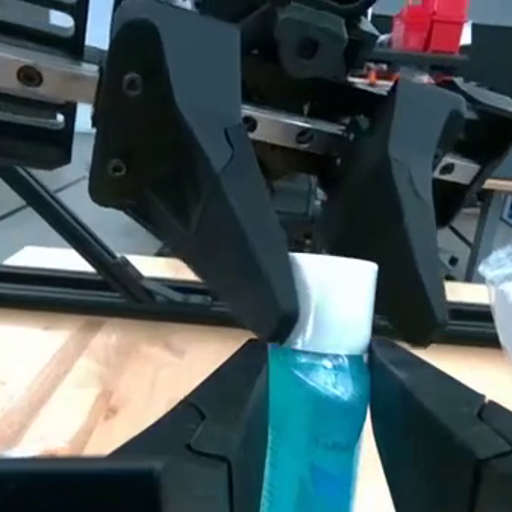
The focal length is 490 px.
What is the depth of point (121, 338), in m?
0.485
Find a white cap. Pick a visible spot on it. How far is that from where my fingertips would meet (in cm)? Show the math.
Where the fingertips would meet: at (316, 356), depth ≈ 10.9 cm
White cap: at (335, 280), depth ≈ 10.0 cm
Forward = object depth - fingertip depth = 10.0 - 10.9 = -0.9 cm
Right of the fingertips ≈ 0.3 cm
Down from the fingertips ≈ -1.7 cm
Straight-line distance = √(forward² + right² + down²) = √((-0.9)² + 0.3² + (-1.7)²) = 1.9 cm
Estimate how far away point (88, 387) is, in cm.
40.9
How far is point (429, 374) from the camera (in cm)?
8.3
